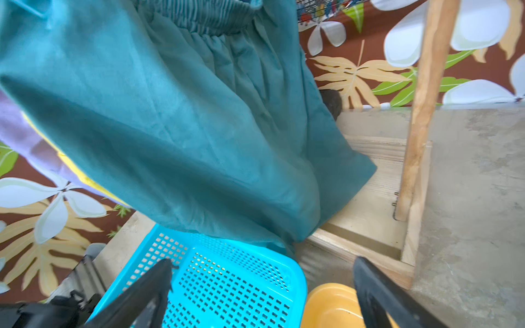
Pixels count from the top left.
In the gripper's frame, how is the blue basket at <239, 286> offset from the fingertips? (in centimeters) left: 4.5 / down: 27.3 / forward: 15.9
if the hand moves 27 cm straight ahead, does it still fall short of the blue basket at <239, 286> no
